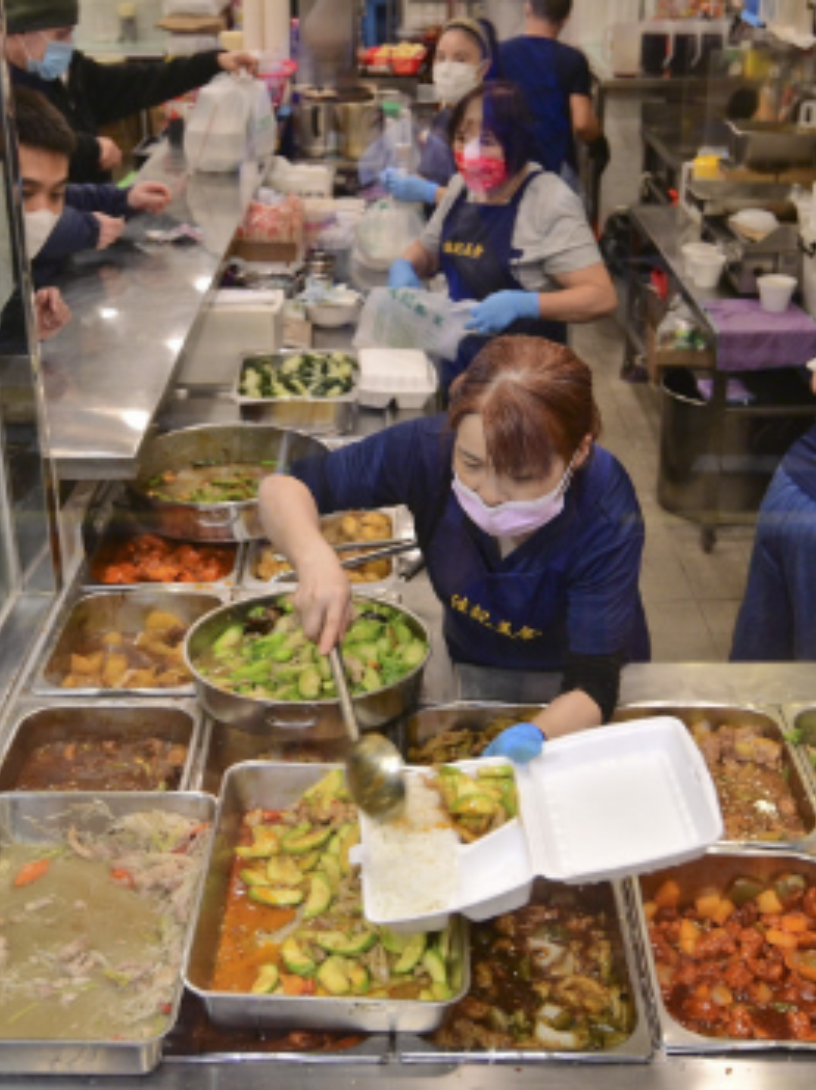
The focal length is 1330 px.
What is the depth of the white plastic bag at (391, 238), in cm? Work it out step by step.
Opposite edges: (355, 228), (423, 228)
Physical size ≈ 27.7 cm
Size in the image = 423 − 355 = 68 px
Depth = focal length × physical size ÷ size in the image = 1330 × 27.7 ÷ 68 = 541.8 cm
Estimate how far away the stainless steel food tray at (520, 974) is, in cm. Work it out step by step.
Opposite edges: (400, 1041), (653, 1041)
Physical size ≈ 34.8 cm
Size in the image = 653 − 400 = 253 px
Depth = focal length × physical size ÷ size in the image = 1330 × 34.8 ÷ 253 = 182.9 cm
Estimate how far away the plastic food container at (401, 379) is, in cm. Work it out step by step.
Opposite edges: (356, 379), (436, 378)
Physical size ≈ 25.0 cm
Size in the image = √((436 − 356)² + (379 − 378)²) = 80 px
Depth = focal length × physical size ÷ size in the image = 1330 × 25.0 ÷ 80 = 415.6 cm
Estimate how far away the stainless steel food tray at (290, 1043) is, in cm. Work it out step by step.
Opposite edges: (167, 1037), (387, 1040)
Physical size ≈ 30.2 cm
Size in the image = √((387 − 167)² + (1040 − 1037)²) = 220 px
Depth = focal length × physical size ÷ size in the image = 1330 × 30.2 ÷ 220 = 182.6 cm
